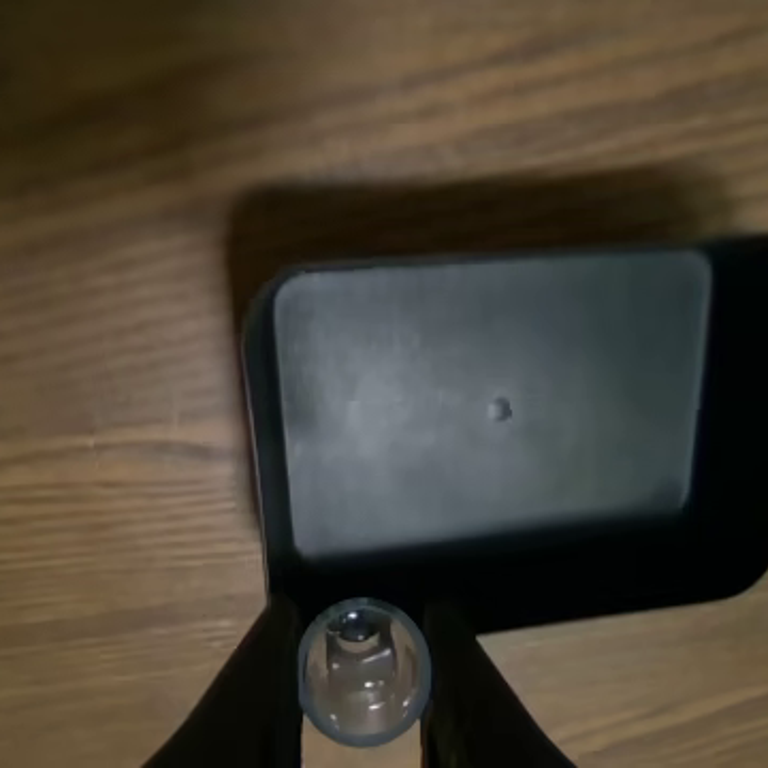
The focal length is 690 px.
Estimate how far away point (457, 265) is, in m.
0.240
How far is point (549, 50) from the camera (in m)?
0.227
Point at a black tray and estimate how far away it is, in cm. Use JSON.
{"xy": [523, 406], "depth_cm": 26.1}
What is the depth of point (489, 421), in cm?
26.0
